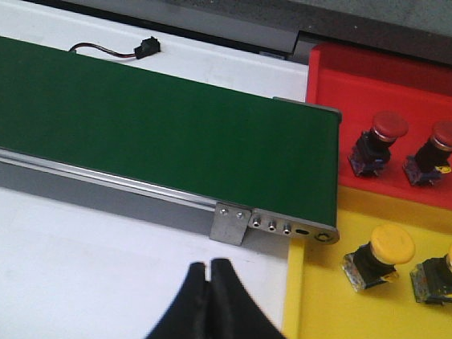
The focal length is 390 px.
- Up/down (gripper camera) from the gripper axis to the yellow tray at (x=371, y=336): down
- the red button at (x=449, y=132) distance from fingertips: 410 millimetres
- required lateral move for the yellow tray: right
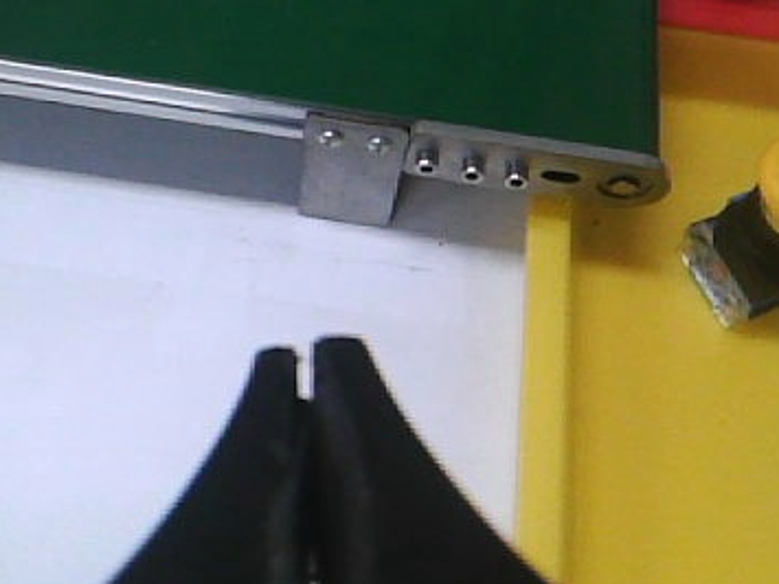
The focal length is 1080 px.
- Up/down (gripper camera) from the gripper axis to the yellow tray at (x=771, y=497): down
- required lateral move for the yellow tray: right
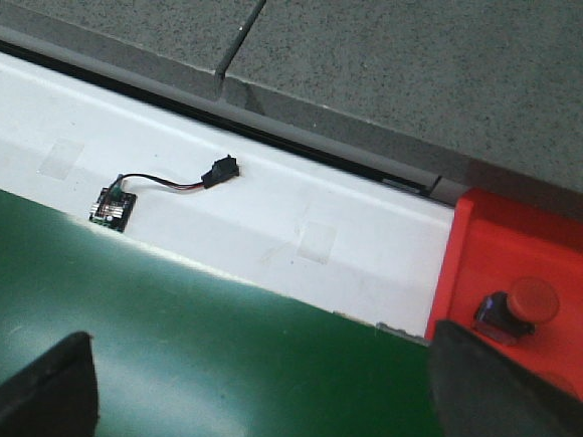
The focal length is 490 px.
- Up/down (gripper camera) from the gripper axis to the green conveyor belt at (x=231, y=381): down
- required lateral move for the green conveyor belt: left
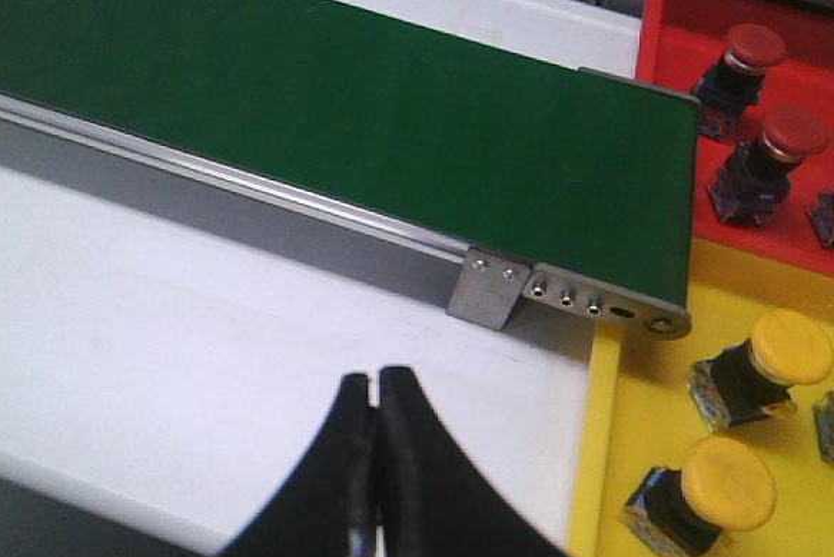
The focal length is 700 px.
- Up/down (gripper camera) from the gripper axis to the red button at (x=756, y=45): up
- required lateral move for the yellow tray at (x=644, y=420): right
